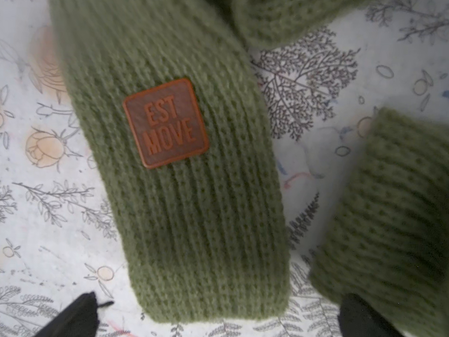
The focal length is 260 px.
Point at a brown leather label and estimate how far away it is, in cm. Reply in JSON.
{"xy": [162, 109], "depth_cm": 10.3}
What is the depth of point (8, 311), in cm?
14.2
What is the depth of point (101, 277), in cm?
13.5
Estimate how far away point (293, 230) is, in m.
0.125
